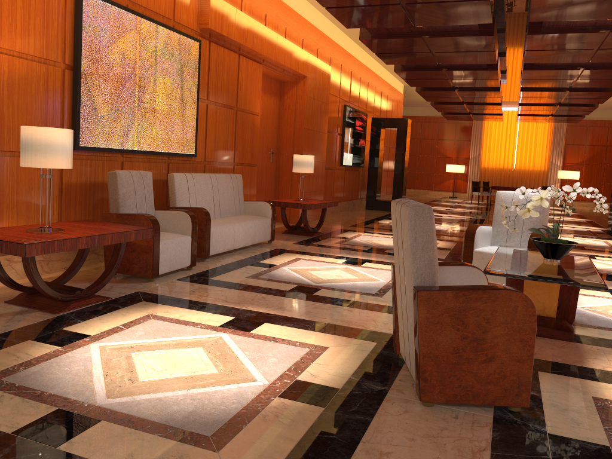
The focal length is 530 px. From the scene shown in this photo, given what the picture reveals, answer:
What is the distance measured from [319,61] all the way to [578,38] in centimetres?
447

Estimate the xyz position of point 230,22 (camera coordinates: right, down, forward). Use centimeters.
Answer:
(-100, -246, 702)

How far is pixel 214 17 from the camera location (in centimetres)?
664

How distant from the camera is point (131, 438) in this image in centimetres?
209

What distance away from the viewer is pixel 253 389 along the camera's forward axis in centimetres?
261

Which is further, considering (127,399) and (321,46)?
(321,46)

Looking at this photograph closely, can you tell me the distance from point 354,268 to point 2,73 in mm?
3818

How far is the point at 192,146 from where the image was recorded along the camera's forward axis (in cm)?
660

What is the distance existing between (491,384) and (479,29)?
7068mm

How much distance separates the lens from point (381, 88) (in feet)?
52.1

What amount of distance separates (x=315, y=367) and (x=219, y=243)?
323cm

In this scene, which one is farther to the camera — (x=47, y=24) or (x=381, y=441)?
(x=47, y=24)

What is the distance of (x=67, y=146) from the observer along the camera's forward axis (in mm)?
3716

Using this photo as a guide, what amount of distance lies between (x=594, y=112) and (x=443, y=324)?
77.9 feet

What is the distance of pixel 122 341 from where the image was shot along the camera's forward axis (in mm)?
3175

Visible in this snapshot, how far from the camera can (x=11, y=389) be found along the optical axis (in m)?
2.46

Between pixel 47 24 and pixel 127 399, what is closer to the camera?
pixel 127 399

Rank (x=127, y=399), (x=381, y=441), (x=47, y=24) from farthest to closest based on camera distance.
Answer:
(x=47, y=24)
(x=127, y=399)
(x=381, y=441)

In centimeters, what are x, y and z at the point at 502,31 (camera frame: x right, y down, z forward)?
(414, -373, 1118)

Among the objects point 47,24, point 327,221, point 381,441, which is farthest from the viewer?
point 327,221

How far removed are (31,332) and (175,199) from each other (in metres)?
2.83

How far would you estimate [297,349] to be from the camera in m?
3.22

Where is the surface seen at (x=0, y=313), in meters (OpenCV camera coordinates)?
(-2.06, 0.71, 3.57)
